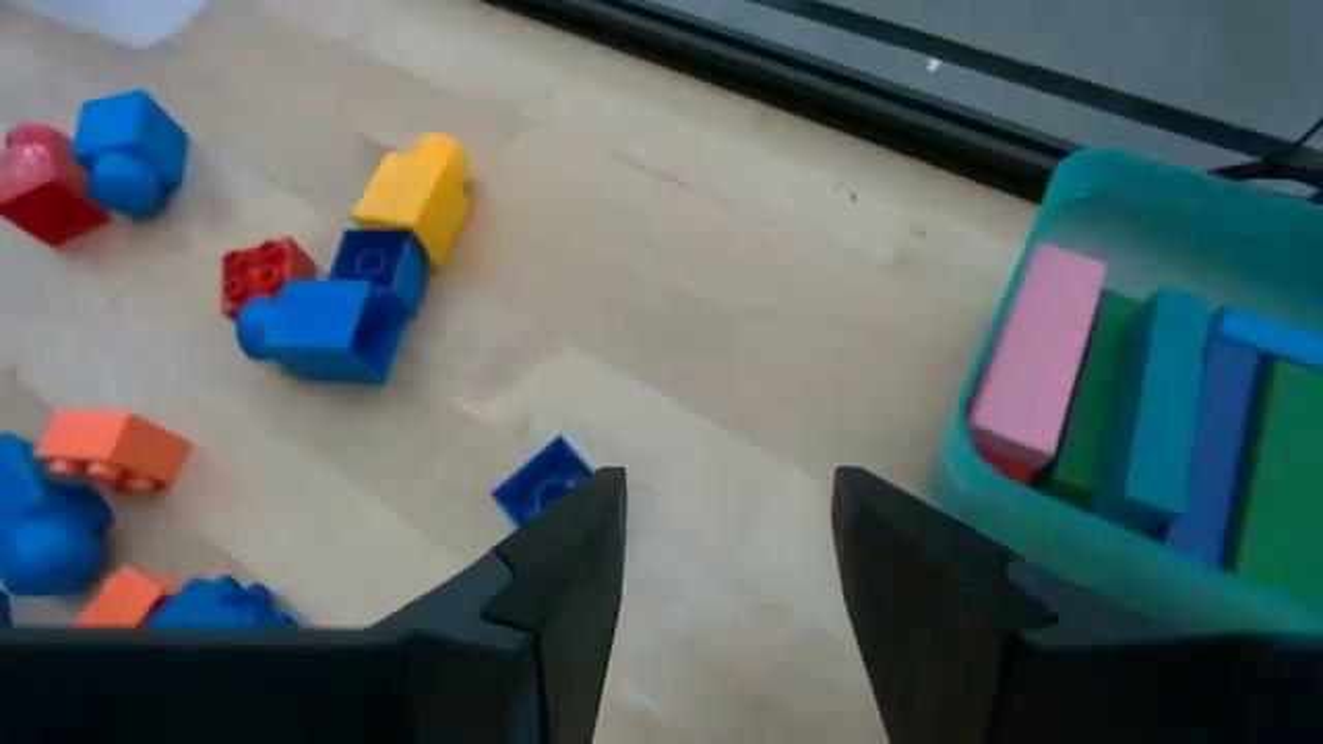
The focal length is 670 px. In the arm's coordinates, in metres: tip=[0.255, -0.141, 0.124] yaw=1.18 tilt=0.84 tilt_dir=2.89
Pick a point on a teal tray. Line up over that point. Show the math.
Teal tray: pixel (1191, 230)
Where the gripper would land: (756, 608)
Error right in the picture ≈ 0.153 m
Error up in the picture ≈ 0.113 m
Picture right, in the arm's axes = (cos(yaw), sin(yaw)) = (cos(1.18), sin(1.18)) = (0.381, 0.925)
Picture up, in the arm's axes = (-sin(yaw), cos(yaw)) = (-0.925, 0.381)
Move = error right × picture right + error up × picture up = 0.153 × (0.381, 0.925) + 0.113 × (-0.925, 0.381) = (-0.046, 0.185) m
Target = tip + move = (0.255, -0.141) + (-0.046, 0.185) = (0.209, 0.044) m
Distance to move = √((-0.046)² + 0.185²) = 0.191 m
Lined up before the move (within 0.02 m)? 0.191 ≥ 0.02, so no
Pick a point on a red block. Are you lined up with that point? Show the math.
Red block: pixel (48, 205)
Where the gripper would land: (756, 608)
Error right in the picture ≈ -0.327 m
Error up in the picture ≈ 0.183 m
Picture right, in the arm's axes = (cos(yaw), sin(yaw)) = (cos(1.18), sin(1.18)) = (0.381, 0.925)
Picture up, in the arm's axes = (-sin(yaw), cos(yaw)) = (-0.925, 0.381)
Move = error right × picture right + error up × picture up = -0.327 × (0.381, 0.925) + 0.183 × (-0.925, 0.381) = (-0.294, -0.233) m
Target = tip + move = (0.255, -0.141) + (-0.294, -0.233) = (-0.039, -0.374) m
Distance to move = √((-0.294)² + (-0.233)²) = 0.375 m
Lined up (within 0.02 m)? 0.375 ≥ 0.02, so no
